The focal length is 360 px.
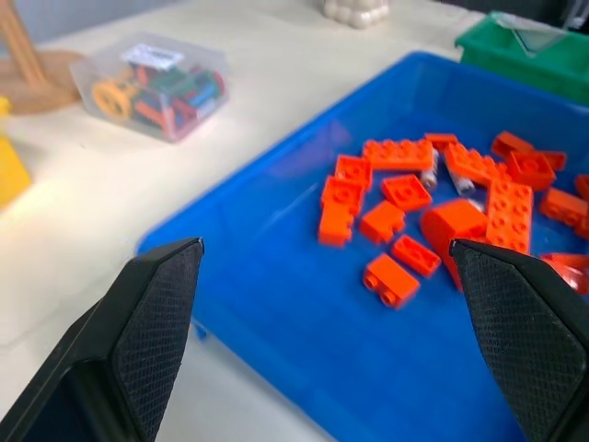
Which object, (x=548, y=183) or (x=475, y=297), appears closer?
(x=475, y=297)

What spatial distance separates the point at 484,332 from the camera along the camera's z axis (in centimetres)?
8.6

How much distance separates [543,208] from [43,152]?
0.45m

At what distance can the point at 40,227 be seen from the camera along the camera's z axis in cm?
27.6

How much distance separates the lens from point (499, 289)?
7.9 cm

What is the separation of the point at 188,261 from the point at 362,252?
0.18m

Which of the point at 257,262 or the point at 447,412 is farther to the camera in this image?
the point at 257,262

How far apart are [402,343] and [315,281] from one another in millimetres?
67

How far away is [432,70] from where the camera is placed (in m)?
0.37

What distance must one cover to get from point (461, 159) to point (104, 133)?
34.0cm

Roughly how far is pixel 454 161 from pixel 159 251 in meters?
0.28

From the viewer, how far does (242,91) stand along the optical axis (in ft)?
1.40

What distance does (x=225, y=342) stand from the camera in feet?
0.51

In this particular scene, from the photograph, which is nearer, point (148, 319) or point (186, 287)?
point (148, 319)

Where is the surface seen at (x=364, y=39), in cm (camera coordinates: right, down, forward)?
(10.8, -28.8, 56.0)

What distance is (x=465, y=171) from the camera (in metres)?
0.30

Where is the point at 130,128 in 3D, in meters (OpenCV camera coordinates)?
(-0.169, -0.097, 0.367)

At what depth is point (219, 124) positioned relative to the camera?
0.38 m

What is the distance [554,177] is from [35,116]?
1.660 feet

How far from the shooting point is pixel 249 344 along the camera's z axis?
0.15m

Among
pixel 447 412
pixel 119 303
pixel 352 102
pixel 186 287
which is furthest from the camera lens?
pixel 352 102

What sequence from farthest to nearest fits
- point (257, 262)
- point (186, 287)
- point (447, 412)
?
point (257, 262) → point (447, 412) → point (186, 287)

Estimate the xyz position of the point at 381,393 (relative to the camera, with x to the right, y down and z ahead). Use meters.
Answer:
(0.047, 0.093, 0.196)
